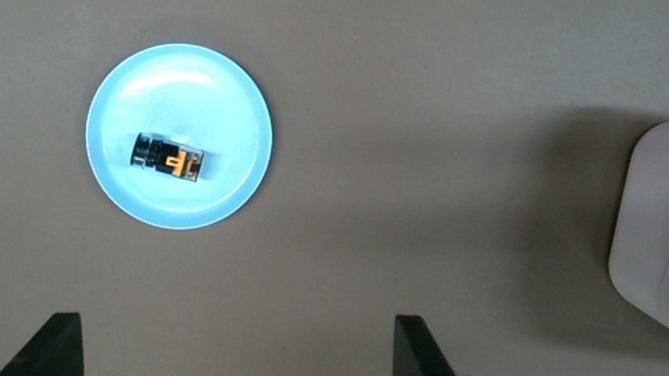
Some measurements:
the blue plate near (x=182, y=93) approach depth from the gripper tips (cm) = 38.4
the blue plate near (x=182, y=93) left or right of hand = left
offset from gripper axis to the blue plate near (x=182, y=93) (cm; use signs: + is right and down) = -8.0, -8.0
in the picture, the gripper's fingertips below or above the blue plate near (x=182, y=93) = below
